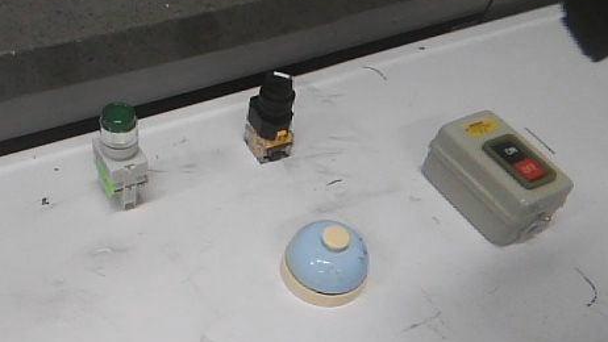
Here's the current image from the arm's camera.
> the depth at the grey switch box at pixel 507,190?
47.7 cm or so.
